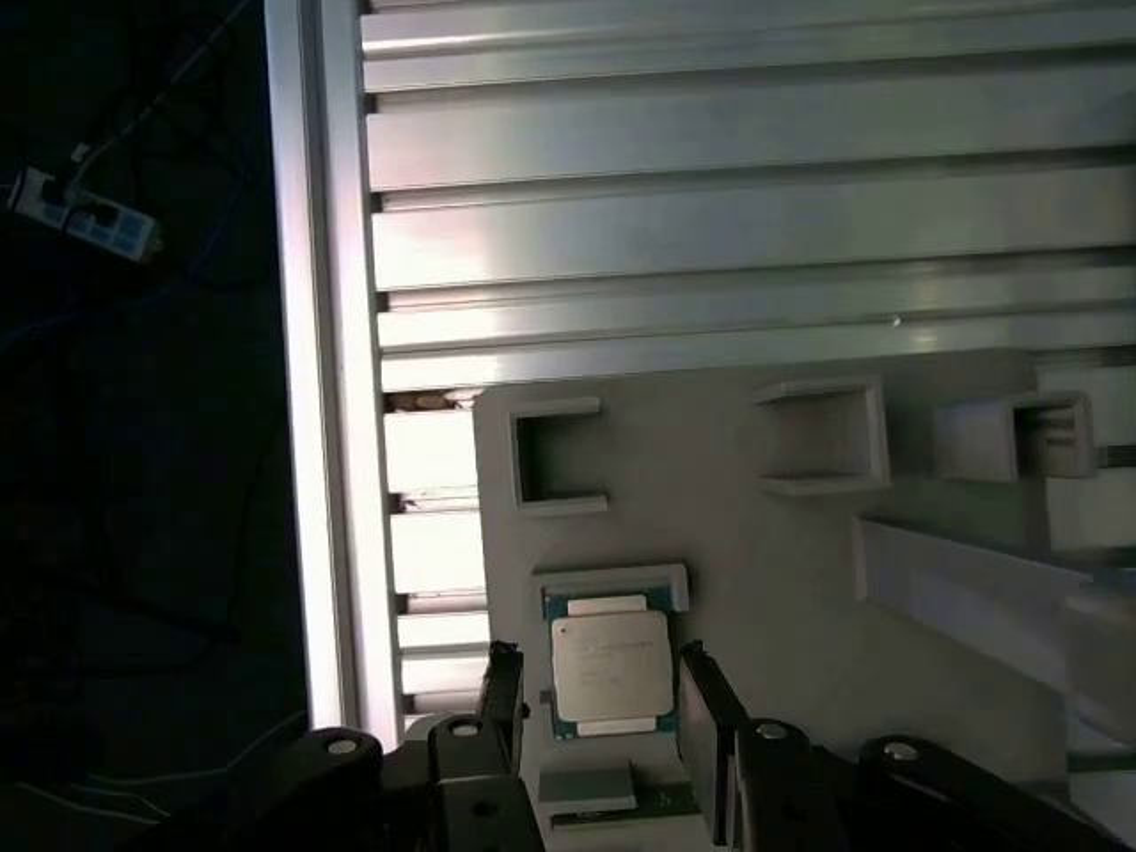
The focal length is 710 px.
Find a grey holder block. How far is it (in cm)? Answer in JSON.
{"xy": [829, 430], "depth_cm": 26.8}
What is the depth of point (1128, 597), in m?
0.133
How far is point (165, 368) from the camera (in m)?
1.109
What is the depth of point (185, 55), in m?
1.117
